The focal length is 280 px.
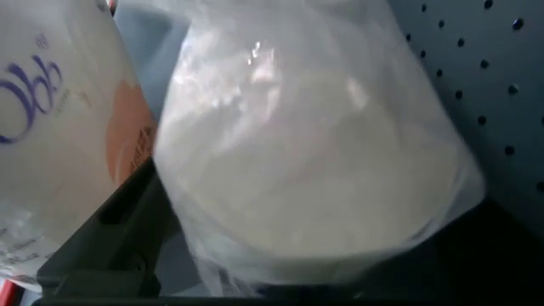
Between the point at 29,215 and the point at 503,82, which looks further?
the point at 503,82

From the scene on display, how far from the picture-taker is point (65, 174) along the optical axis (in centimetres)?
12.7

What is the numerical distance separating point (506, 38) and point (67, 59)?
0.827ft

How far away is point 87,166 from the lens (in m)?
0.14

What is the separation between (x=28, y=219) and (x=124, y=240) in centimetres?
7.4

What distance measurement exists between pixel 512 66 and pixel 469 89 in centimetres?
2.9

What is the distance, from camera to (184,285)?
0.568ft

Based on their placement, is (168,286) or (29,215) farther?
(168,286)

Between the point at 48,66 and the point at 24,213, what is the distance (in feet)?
0.20

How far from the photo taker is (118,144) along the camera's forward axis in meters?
0.16

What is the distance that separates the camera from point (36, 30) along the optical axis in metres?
0.11

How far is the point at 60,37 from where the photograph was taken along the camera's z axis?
12.5cm

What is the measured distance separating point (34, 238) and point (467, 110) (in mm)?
269

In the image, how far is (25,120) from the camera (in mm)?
107

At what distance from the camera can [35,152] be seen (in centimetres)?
11.2

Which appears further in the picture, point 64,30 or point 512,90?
point 512,90

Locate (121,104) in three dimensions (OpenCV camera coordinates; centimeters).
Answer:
(-9.2, -3.0, 17.0)

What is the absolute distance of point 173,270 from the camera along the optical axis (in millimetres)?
179

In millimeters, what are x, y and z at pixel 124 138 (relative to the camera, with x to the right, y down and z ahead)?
(-90, -9, 170)

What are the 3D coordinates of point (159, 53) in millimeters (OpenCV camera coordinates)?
(-130, -116, 320)

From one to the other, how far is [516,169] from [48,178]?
0.25 m
